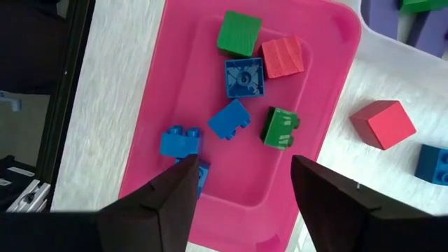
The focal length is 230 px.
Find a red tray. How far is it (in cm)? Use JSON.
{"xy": [175, 91], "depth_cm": 21.5}
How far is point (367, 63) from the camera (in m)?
0.208
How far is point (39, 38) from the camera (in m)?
0.470
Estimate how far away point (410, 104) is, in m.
0.211
